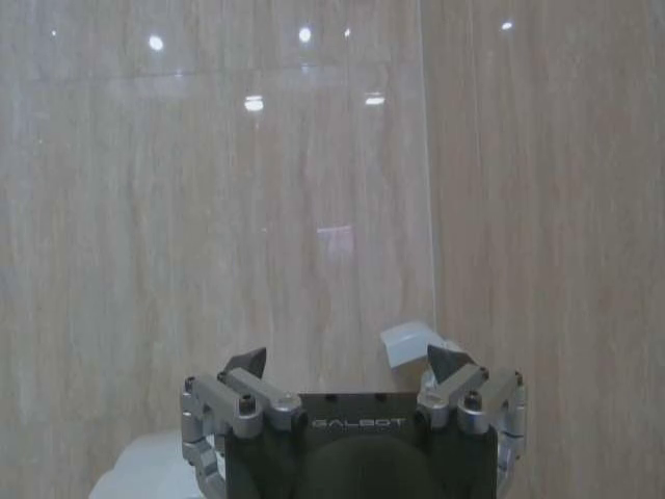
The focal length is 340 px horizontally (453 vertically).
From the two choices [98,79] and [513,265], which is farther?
[98,79]

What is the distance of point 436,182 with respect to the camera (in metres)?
0.802

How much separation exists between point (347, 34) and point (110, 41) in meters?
0.578

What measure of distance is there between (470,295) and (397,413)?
576 millimetres

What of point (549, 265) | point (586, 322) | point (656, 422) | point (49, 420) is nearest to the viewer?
point (656, 422)

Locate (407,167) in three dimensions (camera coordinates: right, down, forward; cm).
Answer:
(18.2, -16.3, 85.0)

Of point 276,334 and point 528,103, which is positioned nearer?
point 528,103

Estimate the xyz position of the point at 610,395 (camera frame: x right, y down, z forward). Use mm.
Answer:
(286, 112, 343)

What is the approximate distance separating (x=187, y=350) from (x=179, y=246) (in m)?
0.189

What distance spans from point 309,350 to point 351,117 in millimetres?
449

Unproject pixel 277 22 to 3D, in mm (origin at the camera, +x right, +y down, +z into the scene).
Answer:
(-146, -431, 825)

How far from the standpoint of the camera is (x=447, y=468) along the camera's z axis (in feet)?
0.337

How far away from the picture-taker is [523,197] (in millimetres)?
469

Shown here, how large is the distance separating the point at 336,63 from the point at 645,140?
0.670 m

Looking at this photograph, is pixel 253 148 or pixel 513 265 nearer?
pixel 513 265

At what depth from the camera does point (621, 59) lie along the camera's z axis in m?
0.311

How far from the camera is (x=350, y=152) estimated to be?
2.756 feet

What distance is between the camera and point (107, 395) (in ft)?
2.566

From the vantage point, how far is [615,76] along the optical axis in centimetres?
31.8

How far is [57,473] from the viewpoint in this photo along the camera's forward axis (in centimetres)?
76.9

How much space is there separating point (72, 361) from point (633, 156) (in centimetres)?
105.2

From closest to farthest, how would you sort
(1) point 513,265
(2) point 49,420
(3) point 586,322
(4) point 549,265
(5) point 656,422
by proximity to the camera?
1. (5) point 656,422
2. (3) point 586,322
3. (4) point 549,265
4. (1) point 513,265
5. (2) point 49,420

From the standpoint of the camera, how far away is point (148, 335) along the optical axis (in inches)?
31.18
